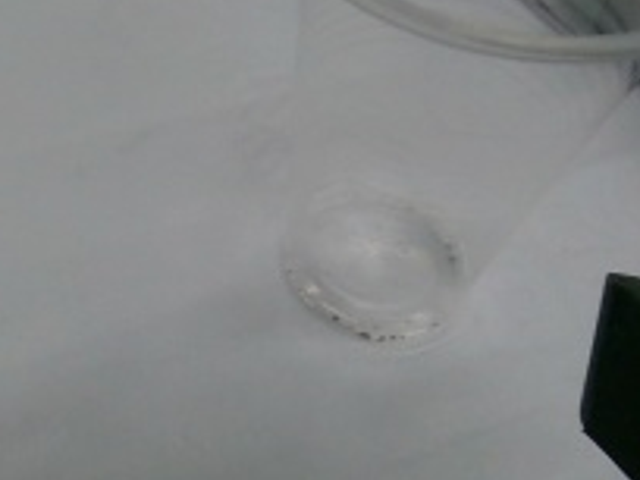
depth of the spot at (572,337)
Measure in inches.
7.4 in
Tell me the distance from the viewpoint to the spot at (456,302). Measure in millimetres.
181 mm
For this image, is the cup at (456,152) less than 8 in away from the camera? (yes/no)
yes
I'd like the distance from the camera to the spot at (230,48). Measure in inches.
9.5 in
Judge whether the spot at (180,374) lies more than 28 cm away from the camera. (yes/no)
no
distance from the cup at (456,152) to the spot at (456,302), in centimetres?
6.2 cm
